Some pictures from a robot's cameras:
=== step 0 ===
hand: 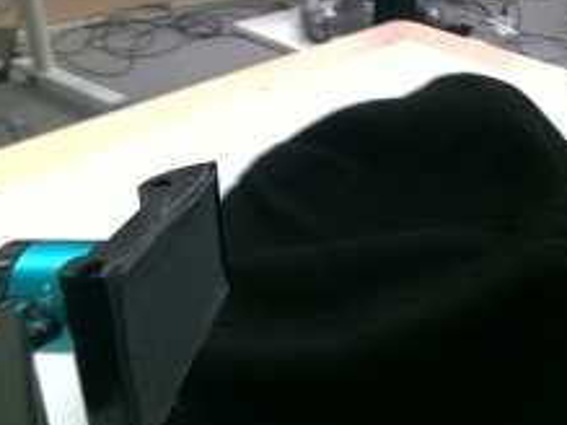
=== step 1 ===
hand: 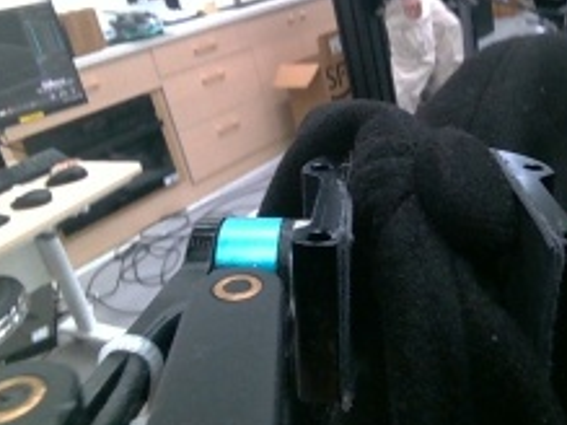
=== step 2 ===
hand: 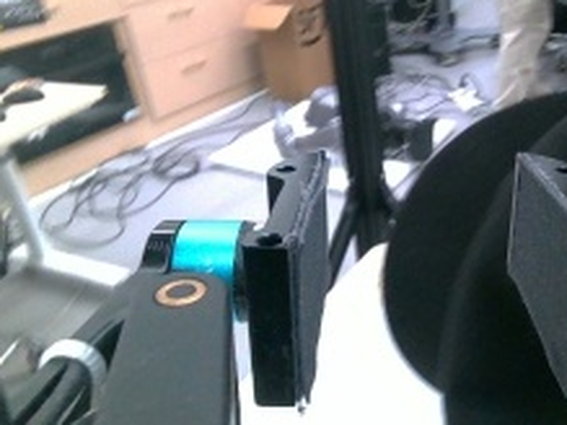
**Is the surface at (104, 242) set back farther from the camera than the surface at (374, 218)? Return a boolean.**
True

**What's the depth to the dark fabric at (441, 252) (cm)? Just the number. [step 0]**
15.3

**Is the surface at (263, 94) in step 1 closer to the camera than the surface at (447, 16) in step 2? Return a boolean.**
True

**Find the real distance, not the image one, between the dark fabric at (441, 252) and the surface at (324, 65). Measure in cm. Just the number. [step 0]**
38.2

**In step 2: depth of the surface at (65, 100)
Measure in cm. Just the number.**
154.3

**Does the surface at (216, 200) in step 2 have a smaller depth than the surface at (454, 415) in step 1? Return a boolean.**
False

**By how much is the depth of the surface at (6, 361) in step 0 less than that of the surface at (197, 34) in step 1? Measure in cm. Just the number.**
280.2

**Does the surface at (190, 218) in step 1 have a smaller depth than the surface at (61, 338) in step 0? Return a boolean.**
False

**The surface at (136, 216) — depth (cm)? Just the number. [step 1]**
280.3

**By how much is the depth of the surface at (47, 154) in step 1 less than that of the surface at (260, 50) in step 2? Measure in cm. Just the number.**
124.5

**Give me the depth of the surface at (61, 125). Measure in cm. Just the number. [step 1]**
251.4

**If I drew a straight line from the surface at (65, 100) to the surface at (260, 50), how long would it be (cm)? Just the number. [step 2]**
170.0

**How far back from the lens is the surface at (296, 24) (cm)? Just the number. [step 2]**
284.2

